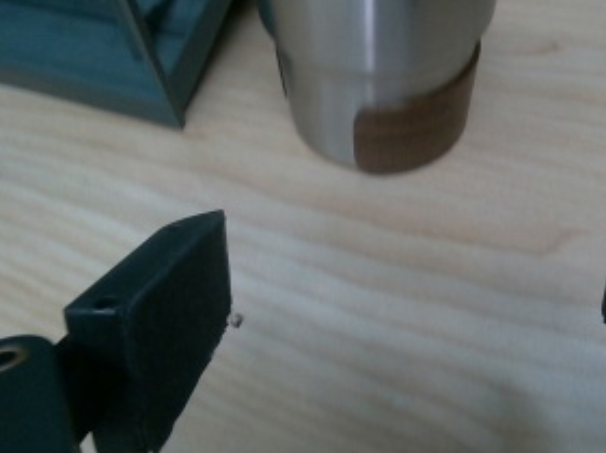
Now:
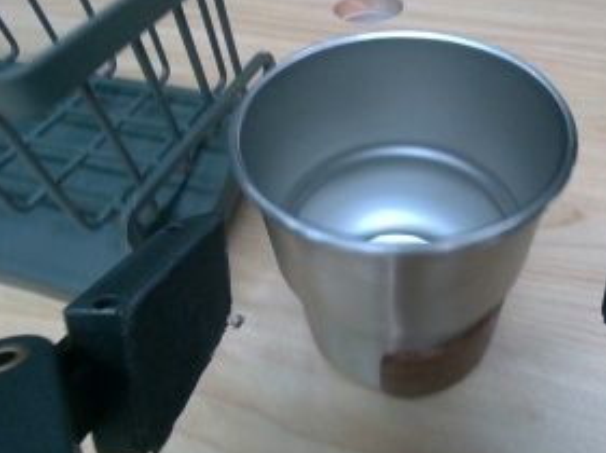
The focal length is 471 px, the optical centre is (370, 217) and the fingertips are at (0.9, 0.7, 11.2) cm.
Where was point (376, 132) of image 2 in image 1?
out of view
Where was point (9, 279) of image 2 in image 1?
[6, 76]
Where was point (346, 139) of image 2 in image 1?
out of view
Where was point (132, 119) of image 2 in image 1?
out of view
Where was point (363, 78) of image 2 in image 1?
out of view
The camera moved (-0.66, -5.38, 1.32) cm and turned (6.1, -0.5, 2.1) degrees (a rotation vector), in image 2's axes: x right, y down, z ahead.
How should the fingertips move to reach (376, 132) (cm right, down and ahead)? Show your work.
Same point in image 1: out of view, so can't triangulate
Depth by eye ≈ 15.0 cm
Right of the camera = (x − centre x) × depth / focal length = (376 − 370) × 15.0 / 471 = 0.2 cm
Down from the camera = (y − centre y) × depth / focal length = (132 − 217) × 15.0 / 471 = -2.7 cm
Offset = (right, down, depth) − fingertips = (0.2, -2.7, 15.0) − (0.9, 0.7, 11.2) = (-0.7, -3.4, 3.8) cm
Between the fingers? no
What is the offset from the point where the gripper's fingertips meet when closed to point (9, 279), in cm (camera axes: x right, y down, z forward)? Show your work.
Same point in image 1: (6, 76)
Lens distortion: small
With the camera's turn undone = (6, 76) rotated by (-6.1, 0.5, -2.1) degrees = (17, 143)
Shift in y = 143 − 279 = -136 px
Pixels from centre = 143 − 217 = -74 px
Depth = (focal length × move down − pixels from centre × move ahead) / shift = (471 × (-5.38) − (-74) × 1.32) / (-136) = (-2533.98 − (-97.68)) / (-136) = -2436.3 / (-136) = 17.9 cm
Right of the camera ≈ -13.9 cm
Down from the camera ≈ 2.4 cm
Offset = (right, down, depth) − fingertips = (-13.9, 2.4, 17.9) − (0.9, 0.7, 11.2) = (-14.8, 1.7, 6.7) cm
Between the fingers? no
